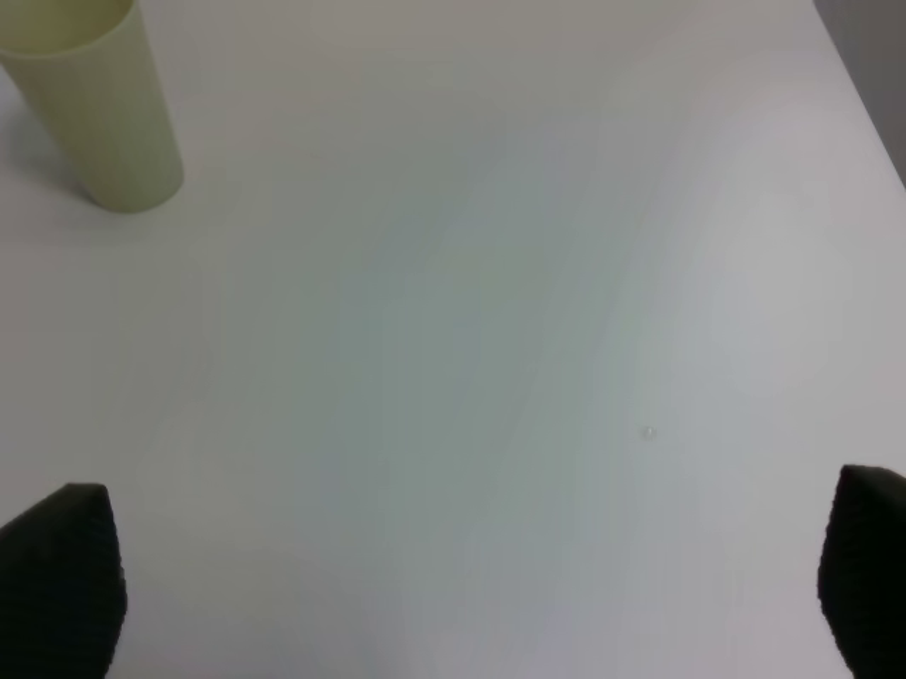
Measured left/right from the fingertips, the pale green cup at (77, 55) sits 17.0 cm to the left.
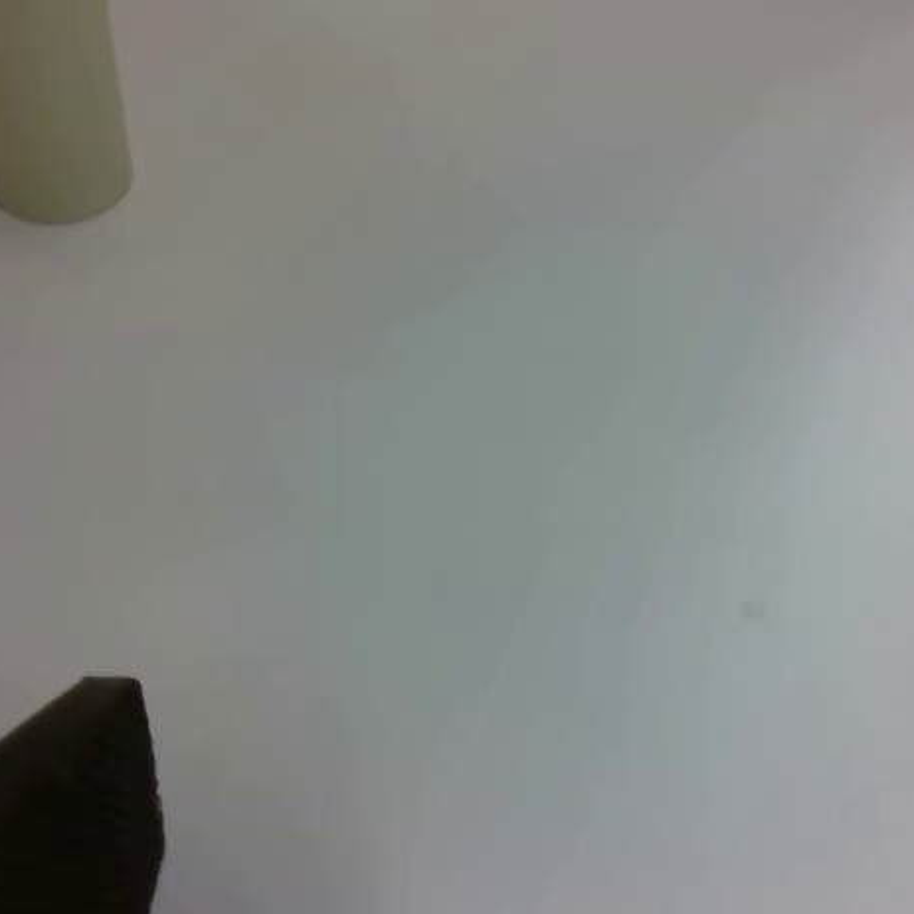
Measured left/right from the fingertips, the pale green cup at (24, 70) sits 17.9 cm to the left.
